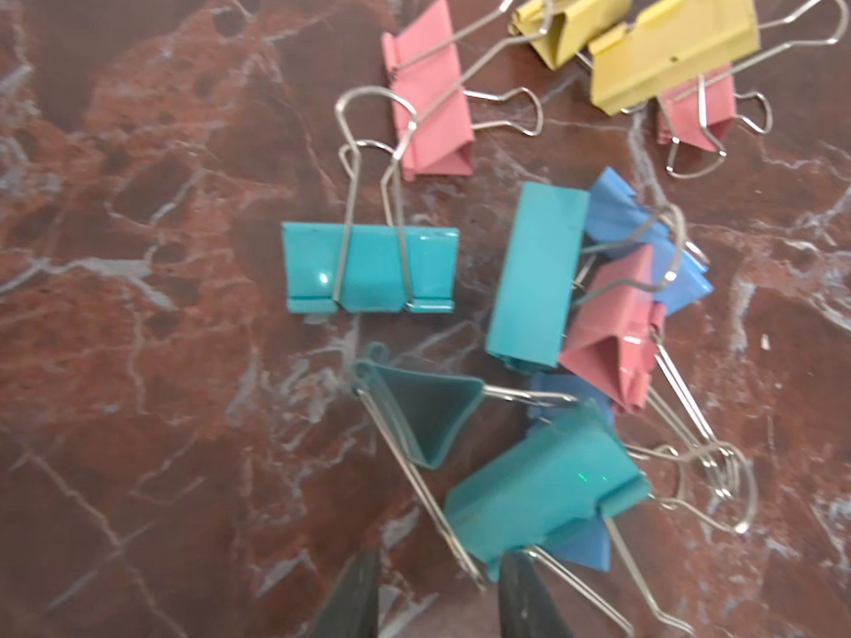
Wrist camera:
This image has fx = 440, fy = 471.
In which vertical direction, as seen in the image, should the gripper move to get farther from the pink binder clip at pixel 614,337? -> down
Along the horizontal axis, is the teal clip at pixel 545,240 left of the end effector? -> no
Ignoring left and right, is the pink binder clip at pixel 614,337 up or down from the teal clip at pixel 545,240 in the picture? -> down
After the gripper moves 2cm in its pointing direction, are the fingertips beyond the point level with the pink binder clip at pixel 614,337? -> no
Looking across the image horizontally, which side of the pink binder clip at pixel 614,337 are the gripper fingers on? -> left
